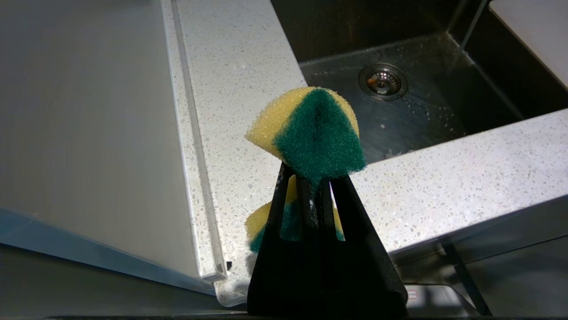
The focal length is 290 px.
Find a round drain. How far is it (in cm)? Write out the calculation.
Position in the image: (383, 83)
Edges: (359, 82), (407, 82)
Span in pixels = 407 − 359 = 48 px
Physical span ≈ 11.7 cm
Distance from the camera = focal length × physical span ÷ span in pixels = 290 × 11.7 ÷ 48 = 70.7 cm
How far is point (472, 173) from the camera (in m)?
0.326
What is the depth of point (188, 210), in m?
0.306
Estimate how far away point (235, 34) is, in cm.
46.2
